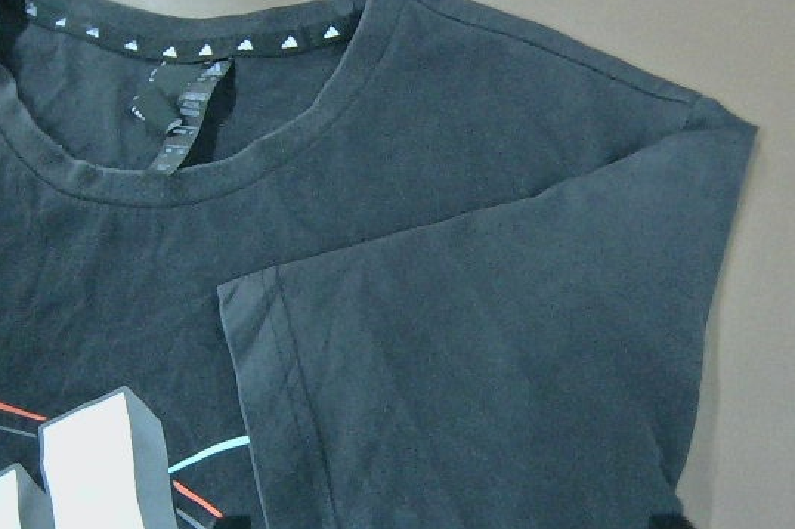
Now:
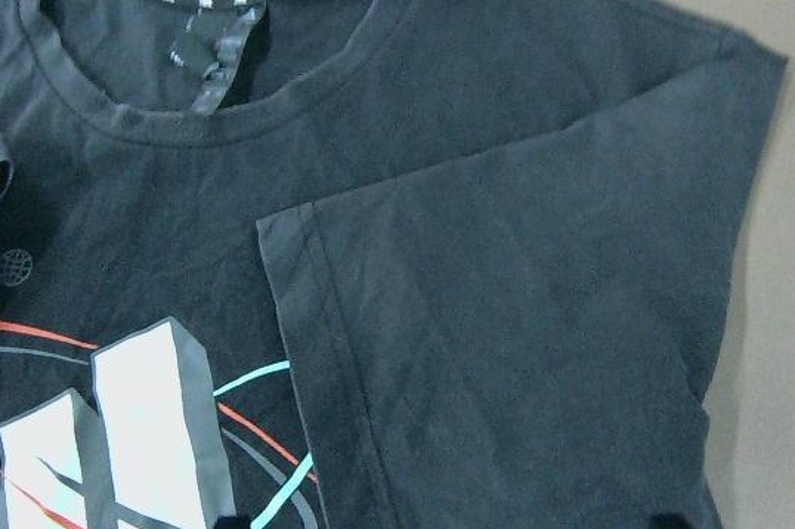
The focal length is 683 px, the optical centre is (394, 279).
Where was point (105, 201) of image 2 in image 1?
[58, 262]
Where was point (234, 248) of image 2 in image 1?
[193, 315]
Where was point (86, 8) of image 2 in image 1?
[45, 56]
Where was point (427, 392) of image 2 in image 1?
[393, 472]
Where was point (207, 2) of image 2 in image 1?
[171, 54]
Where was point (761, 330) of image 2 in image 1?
[735, 408]
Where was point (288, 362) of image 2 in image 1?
[248, 438]
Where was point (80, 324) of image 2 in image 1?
[29, 393]
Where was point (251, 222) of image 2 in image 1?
[212, 287]
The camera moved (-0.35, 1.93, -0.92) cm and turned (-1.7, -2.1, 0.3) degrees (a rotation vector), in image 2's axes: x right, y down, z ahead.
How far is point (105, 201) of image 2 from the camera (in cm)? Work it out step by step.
Same point in image 1: (58, 262)
Lens distortion: small
Corrected for the turn = (58, 262) rotated by (1.7, 2.1, -0.3) degrees = (88, 244)
Parallax in y = 244 - 201 = 43 px
Pixels from centre = 244 - 279 = -35 px
Depth = (focal length * move down - pixels from centre * move ahead) / parallax = (683 * 1.93 - (-35) * (-0.92)) / 43 = (1318.19 - 32.2) / 43 = 1285.99 / 43 = 29.9 cm
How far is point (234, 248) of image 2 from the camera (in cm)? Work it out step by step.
Same point in image 1: (193, 315)
Lens distortion: small
Corrected for the turn = (193, 315) rotated by (1.7, 2.1, -0.3) degrees = (220, 295)
Parallax in y = 295 - 248 = 47 px
Pixels from centre = 295 - 279 = 16 px
Depth = (focal length * move down - pixels from centre * move ahead) / parallax = (683 * 1.93 - 16 * (-0.92)) / 47 = (1318.19 - (-14.72)) / 47 = 1332.91 / 47 = 28.4 cm
